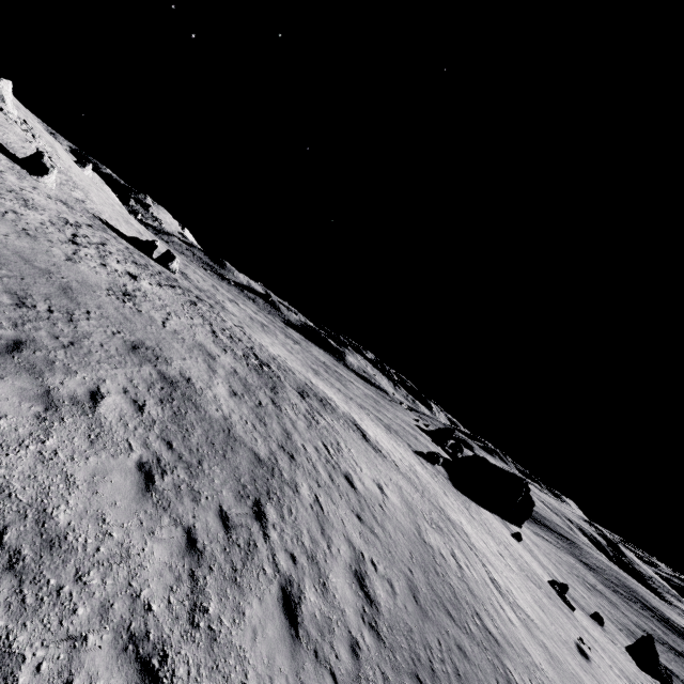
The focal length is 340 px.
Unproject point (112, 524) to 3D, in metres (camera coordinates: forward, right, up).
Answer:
(5.89, -3.95, -3.14)

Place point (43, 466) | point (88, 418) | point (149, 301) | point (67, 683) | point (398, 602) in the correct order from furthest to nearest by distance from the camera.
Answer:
1. point (149, 301)
2. point (398, 602)
3. point (88, 418)
4. point (43, 466)
5. point (67, 683)

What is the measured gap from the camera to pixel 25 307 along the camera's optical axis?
9133 mm

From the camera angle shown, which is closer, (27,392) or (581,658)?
(27,392)

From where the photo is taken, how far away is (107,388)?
862 centimetres

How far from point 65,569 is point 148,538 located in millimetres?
1415

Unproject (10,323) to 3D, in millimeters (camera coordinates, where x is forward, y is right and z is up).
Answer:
(8141, -7899, 445)

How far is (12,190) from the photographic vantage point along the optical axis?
61.9 ft

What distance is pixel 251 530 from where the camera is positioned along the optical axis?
816cm

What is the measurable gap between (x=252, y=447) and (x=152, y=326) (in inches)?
294

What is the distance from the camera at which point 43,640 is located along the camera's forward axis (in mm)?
4145

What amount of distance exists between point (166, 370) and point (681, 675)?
7940cm

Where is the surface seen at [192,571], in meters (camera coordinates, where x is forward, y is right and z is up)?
(6.32, -2.76, -4.24)

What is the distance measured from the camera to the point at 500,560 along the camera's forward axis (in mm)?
25875

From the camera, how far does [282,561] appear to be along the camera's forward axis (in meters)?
8.08

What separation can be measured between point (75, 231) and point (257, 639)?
2342 centimetres

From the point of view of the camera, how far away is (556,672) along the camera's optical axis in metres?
15.3

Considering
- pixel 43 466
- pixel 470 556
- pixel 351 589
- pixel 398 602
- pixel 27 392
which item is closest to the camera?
pixel 43 466

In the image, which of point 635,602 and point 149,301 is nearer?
point 149,301

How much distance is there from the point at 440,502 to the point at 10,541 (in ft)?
86.4

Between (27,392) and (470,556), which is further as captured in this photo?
(470,556)

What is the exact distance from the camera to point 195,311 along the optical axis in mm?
23297

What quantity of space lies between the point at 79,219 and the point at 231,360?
19.6 meters
